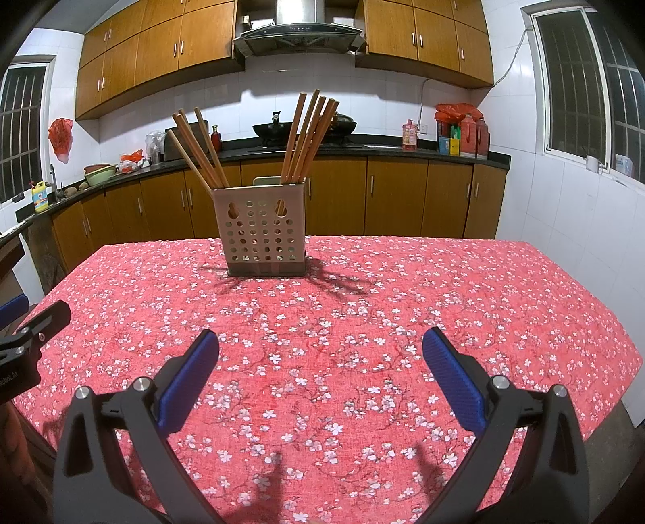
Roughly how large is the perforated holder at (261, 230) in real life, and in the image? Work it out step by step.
Actual size ≈ 15.6 cm
Edges: (257, 178), (259, 275)
Size in the image = sqrt((259 - 257)^2 + (275 - 178)^2) = 97 px
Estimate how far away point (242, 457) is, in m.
0.144
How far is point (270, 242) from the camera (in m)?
0.359
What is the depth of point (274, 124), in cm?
137.2
